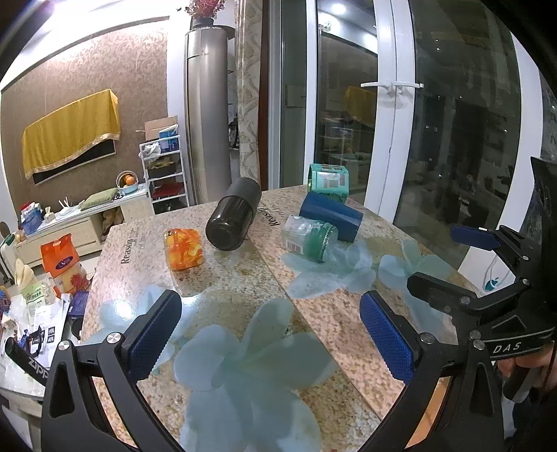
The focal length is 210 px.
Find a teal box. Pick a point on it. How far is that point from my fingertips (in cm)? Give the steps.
Where the fingertips would meet: at (273, 287), depth ≈ 13.1 cm
Teal box: at (328, 182), depth ≈ 47.4 cm
Forward = object depth - fingertip depth = 47.4 - 13.1 = 34.3 cm
Right of the fingertips ≈ 12.5 cm
Down from the fingertips ≈ -14.9 cm
Straight-line distance = √(forward² + right² + down²) = √(34.3² + 12.5² + (-14.9)²) = 39.4 cm
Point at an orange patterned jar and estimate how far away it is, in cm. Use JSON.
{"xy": [183, 249], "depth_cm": 29.8}
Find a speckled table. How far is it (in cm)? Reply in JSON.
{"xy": [244, 296], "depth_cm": 28.8}
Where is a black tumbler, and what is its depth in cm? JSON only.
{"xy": [234, 218], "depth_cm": 35.7}
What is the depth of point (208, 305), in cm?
27.0
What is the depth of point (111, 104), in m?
1.167
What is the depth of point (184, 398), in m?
0.156
